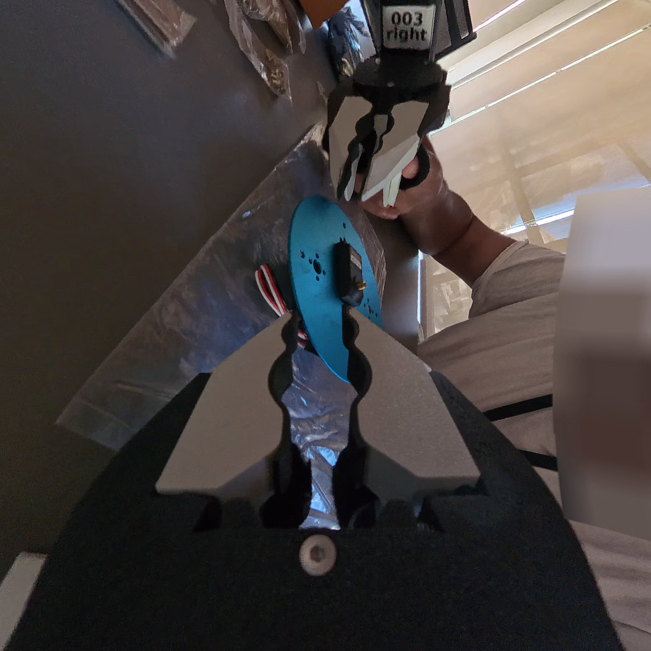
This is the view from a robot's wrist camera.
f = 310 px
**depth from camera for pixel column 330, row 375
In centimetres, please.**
About 22.6 cm.

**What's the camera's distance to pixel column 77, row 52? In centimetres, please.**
About 11.6 cm.

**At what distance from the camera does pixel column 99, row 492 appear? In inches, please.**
About 2.4 in.

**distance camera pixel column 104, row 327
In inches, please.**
About 4.1 in.

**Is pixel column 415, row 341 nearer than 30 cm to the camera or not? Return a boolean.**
False

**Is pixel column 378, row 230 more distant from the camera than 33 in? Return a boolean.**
False

